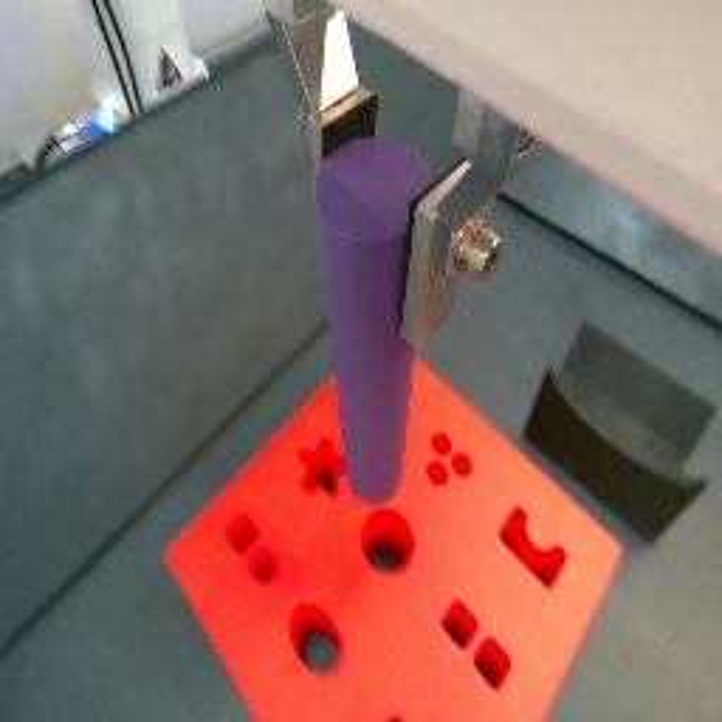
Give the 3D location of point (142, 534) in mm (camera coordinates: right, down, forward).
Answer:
(-179, 109, 374)

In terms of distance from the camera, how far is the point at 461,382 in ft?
1.447

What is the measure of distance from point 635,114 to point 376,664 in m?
0.275

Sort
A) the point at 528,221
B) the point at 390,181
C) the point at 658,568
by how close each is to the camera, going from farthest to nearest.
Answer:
the point at 528,221 > the point at 658,568 > the point at 390,181

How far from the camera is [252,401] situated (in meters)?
0.436

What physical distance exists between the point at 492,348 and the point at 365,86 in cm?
26.5

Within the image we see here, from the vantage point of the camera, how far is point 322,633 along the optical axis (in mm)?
326

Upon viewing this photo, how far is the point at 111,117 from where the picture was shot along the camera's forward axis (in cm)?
55.0

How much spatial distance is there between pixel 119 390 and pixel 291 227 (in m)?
0.201

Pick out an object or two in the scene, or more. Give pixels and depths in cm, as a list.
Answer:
- purple peg (368, 328): 14.4 cm

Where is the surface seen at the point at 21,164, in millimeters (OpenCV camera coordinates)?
(-504, -228, 666)

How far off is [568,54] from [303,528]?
0.294m

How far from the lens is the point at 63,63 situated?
71.3cm

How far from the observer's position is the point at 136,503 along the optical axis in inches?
14.89

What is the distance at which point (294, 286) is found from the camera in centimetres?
45.7

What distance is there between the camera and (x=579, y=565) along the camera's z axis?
30.1 cm

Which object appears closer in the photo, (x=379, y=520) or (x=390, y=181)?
(x=390, y=181)

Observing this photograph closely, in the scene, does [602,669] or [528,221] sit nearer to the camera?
[602,669]
